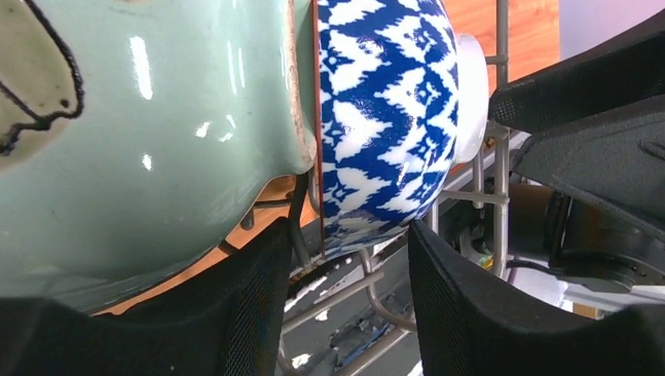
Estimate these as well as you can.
- Note to self: check how much farther the point at 328,344 is from the camera than the point at 149,173. Use m. Digits only.
= 0.193
- Note to self: check how much farther the point at 274,248 is from the camera than the point at 261,165. Use m. Digits only.
= 0.032
- Note to self: check how much farther the point at 197,293 is from the camera than the point at 541,322. Use m. Digits only.
= 0.021
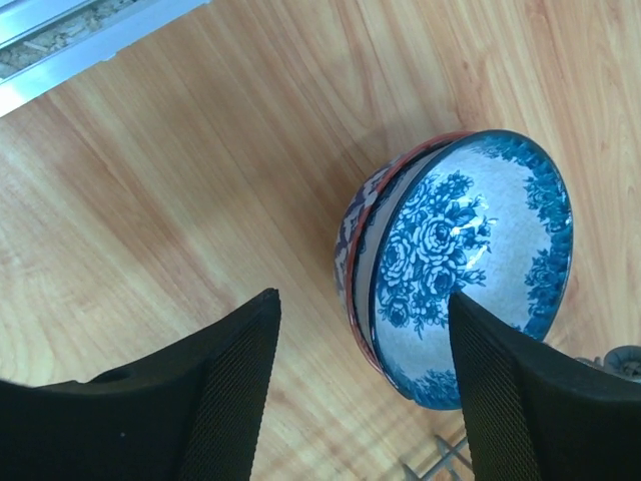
- Note to self: check how much farther the point at 300,303 is from the camera than the point at 106,330. Use m. Digits only.
= 0.036
- Note to self: check how much farther the point at 188,93 is from the camera than the point at 513,443. Use m. Digits only.
= 0.099
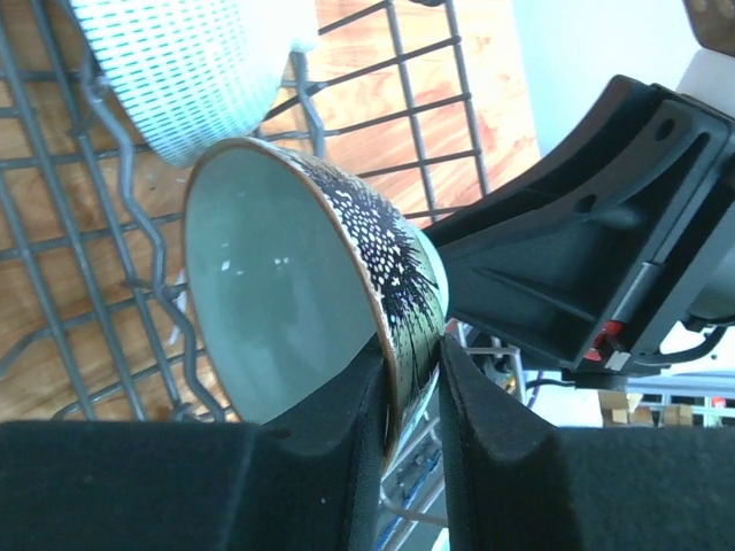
- Note to self: check how much farther the point at 528,160 is from the camera than the point at 480,309. Use m. Digits only.
= 0.417
- Note to self: check how much farther the point at 566,296 is from the camera than the point at 701,189. Use m. Digits only.
= 0.031
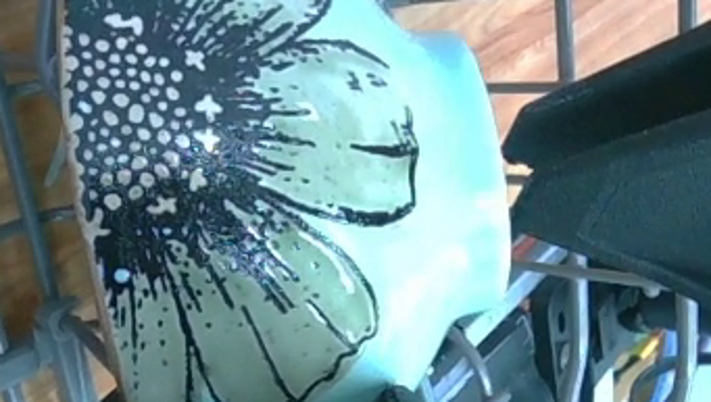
- Note to self: check how much farther the point at 19,332 is from the camera than the point at 74,142. Use m. Digits only.
= 0.087
- Note to self: check how much farther the point at 476,380 is from the camera than the point at 374,63. Use m. Digits only.
= 0.234
